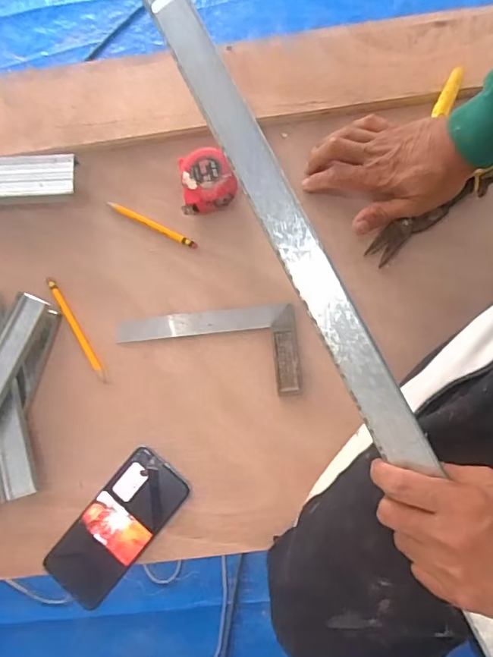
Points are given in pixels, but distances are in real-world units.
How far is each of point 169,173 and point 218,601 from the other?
3.158 feet

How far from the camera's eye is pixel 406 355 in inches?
20.38

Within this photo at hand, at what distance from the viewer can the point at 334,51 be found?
0.581 meters

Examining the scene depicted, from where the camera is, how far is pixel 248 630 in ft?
3.578

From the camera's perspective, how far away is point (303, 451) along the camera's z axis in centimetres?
50.7

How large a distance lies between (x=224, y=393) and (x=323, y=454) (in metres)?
0.123

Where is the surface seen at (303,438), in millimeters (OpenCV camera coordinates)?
(59, 115, 511)

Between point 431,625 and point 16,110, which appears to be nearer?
point 431,625

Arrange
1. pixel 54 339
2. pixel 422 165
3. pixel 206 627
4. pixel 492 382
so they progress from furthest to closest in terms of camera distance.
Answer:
pixel 206 627 > pixel 54 339 > pixel 422 165 > pixel 492 382

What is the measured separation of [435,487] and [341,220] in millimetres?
312

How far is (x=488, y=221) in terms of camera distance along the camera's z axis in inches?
21.29

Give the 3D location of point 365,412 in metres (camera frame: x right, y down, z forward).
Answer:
(0.095, 0.067, 0.390)

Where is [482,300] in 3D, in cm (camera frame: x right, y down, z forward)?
(25.6, -3.0, 52.5)

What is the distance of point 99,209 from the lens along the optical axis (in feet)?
1.868

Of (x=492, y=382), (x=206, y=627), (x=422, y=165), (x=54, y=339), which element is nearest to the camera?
(x=492, y=382)

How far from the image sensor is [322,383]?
52.0 cm

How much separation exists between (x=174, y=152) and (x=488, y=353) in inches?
16.08

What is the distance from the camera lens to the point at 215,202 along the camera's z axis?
54.2cm

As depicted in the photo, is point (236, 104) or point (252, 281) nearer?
point (236, 104)

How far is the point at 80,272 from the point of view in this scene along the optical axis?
561 mm

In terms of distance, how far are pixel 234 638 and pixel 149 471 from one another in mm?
803

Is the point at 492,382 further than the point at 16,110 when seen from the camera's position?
No

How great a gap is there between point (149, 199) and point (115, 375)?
21.0 cm
